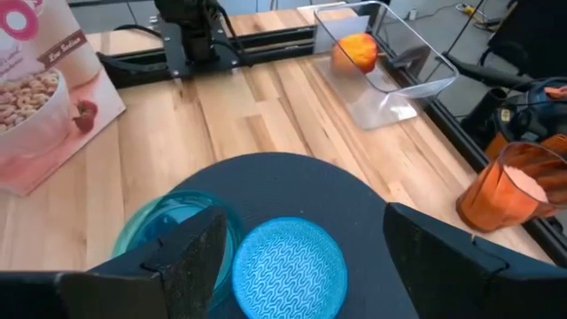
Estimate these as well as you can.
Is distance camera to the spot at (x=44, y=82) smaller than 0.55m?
yes
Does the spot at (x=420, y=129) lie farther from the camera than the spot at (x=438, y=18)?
no
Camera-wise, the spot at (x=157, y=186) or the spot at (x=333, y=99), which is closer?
spot at (x=157, y=186)
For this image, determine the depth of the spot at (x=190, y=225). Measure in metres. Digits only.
0.082
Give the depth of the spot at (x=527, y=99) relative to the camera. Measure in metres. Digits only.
1.063
